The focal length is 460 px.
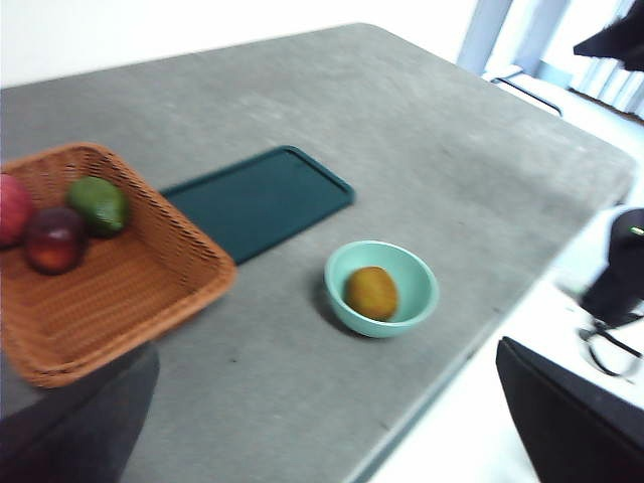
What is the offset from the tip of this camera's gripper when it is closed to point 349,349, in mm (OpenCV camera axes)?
(20, 84, 361)

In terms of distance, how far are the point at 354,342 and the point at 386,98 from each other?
0.605m

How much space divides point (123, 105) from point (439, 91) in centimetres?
63.6

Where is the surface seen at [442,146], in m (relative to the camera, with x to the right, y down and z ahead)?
(0.203, -0.173, 0.827)

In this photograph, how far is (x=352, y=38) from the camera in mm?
1138

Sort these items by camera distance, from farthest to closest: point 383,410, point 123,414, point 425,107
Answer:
point 425,107 > point 383,410 > point 123,414

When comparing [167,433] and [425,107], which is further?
[425,107]

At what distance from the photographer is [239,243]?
0.564 metres

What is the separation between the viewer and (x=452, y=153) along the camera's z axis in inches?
32.09

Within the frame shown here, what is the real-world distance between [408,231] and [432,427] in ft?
0.904

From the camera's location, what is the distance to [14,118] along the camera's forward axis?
26.37 inches

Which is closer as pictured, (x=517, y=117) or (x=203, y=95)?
(x=203, y=95)

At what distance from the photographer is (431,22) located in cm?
154.7

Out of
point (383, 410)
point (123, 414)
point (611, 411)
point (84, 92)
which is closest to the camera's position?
point (611, 411)

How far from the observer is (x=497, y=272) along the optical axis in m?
0.611

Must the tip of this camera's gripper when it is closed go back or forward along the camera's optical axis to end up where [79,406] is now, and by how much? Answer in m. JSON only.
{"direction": "back", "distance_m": 0.034}

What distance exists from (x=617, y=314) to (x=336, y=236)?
34.9 cm

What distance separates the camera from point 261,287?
522mm

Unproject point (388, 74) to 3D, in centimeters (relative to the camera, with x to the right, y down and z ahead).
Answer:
(13.1, -37.2, 101.7)

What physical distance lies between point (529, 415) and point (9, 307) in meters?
0.448

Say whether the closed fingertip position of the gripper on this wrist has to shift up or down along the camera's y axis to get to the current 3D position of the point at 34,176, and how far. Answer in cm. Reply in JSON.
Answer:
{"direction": "up", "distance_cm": 10.4}

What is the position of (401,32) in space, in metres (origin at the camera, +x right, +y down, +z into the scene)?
(0.228, -0.663, 1.450)

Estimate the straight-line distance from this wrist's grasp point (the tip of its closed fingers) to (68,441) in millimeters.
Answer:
63

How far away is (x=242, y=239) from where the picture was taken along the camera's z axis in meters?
0.567

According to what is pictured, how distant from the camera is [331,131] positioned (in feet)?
2.624

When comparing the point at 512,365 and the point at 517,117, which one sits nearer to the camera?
the point at 512,365

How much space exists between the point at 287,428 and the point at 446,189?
463 millimetres
